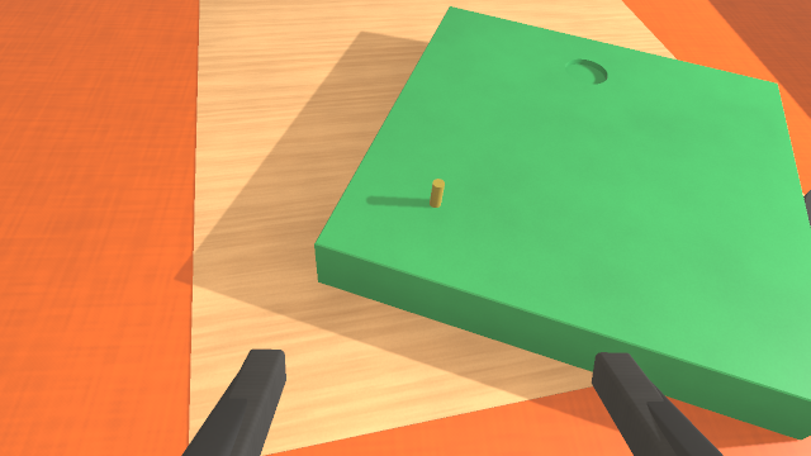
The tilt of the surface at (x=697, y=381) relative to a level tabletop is 90 degrees.
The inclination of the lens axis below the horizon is 51 degrees.
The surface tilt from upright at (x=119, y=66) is 90 degrees.
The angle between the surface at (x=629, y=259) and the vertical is 90 degrees.
